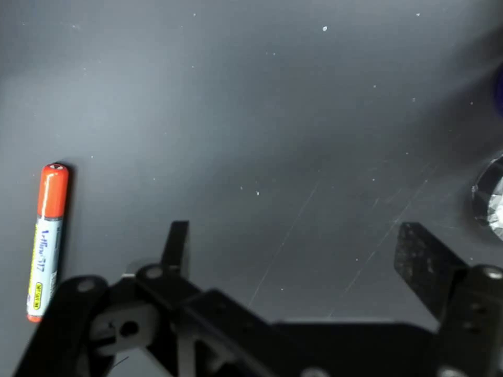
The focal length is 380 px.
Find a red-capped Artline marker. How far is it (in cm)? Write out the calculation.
Pixel: (50, 225)
Edges: (34, 241), (59, 244)
Apparent span = sqrt((59 - 34)^2 + (244 - 241)^2) = 25 px
Actual span ≈ 1.8 cm
Depth = focal length * actual span / apparent span = 380 * 1.8 / 25 = 27.4 cm
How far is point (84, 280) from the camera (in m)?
0.107
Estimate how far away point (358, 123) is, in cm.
27.4
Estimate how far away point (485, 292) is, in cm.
10.0
